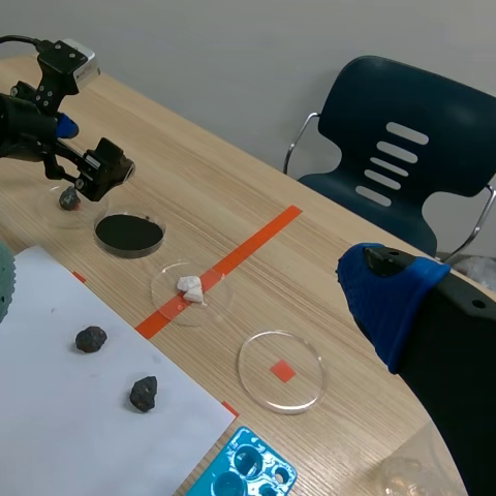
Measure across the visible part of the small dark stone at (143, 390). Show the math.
Physical size ~ 2.9 cm
Endpoints: (143, 378), (143, 411)
Size in pixels = 411 - 378 = 33 px
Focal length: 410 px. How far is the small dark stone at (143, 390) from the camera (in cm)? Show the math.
Distance from the camera = focal length * physical size / size in pixels = 410 * 2.9 / 33 = 36.0 cm
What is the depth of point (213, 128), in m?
1.314
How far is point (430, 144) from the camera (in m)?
1.048
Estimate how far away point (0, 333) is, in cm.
39.4
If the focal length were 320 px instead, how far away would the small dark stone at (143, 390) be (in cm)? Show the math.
Distance from the camera = focal length * physical size / size in pixels = 320 * 2.9 / 33 = 28.1 cm
